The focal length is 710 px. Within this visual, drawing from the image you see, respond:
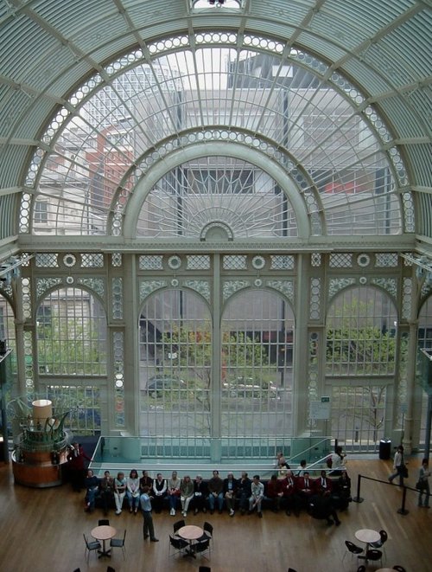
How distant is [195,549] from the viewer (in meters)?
22.2

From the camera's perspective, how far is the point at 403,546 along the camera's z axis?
23250 mm

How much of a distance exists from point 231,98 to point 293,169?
3.83m

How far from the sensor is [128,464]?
28.1 m

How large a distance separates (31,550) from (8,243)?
470 inches

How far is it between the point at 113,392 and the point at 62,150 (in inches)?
412

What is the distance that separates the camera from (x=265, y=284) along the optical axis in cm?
2995

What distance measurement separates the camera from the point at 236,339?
30.4 meters

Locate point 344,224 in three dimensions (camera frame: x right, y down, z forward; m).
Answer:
(5.41, -2.59, 29.81)

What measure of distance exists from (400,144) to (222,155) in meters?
7.08

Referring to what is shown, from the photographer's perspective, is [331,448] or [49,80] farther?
[331,448]

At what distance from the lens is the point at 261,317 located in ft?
99.4

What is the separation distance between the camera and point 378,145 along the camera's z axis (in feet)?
94.5

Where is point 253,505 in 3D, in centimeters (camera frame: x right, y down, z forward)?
(134, 783, 2525)

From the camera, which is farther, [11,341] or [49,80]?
[11,341]

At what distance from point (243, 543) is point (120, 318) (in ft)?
36.1

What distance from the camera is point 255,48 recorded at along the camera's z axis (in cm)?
2731

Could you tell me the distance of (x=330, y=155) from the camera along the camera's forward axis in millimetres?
29062

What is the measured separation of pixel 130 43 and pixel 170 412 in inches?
604

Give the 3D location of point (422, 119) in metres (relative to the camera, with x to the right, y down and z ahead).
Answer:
(7.11, -5.70, 24.30)

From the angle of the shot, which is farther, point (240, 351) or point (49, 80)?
point (240, 351)
